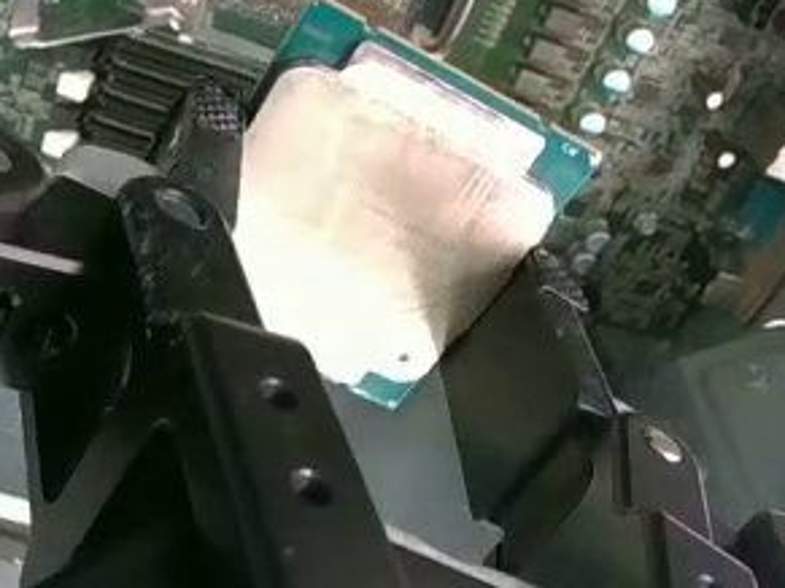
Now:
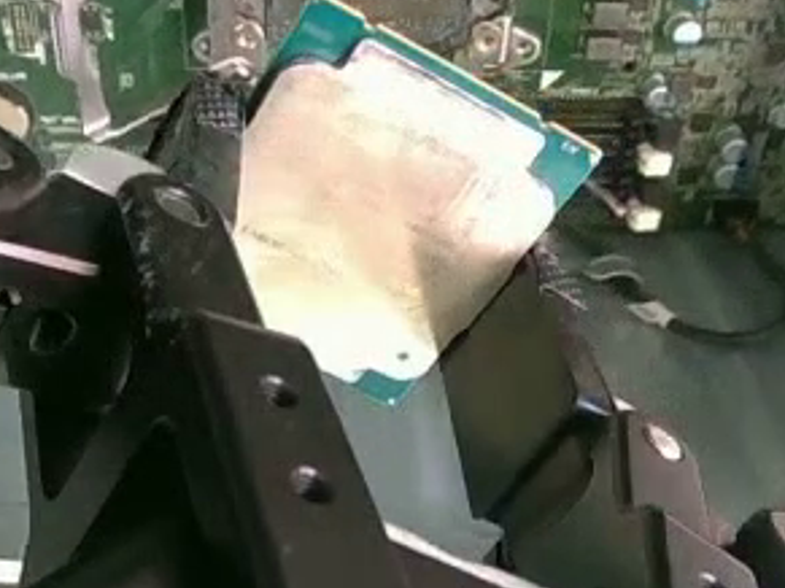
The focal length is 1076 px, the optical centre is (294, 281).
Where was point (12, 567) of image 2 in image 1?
out of view
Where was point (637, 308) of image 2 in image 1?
hidden
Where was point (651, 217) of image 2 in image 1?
hidden
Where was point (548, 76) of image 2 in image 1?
hidden
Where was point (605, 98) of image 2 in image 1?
hidden
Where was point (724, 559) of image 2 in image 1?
on the gripper
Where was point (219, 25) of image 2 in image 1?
out of view
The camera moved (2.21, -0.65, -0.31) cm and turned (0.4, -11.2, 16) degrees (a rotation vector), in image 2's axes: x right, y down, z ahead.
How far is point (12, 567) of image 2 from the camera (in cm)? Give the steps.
In image 1: out of view, so can't triangulate
Estimated depth: about 23.2 cm
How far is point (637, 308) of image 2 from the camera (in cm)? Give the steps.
In image 1: hidden, so can't triangulate
Estimated depth: about 32.3 cm
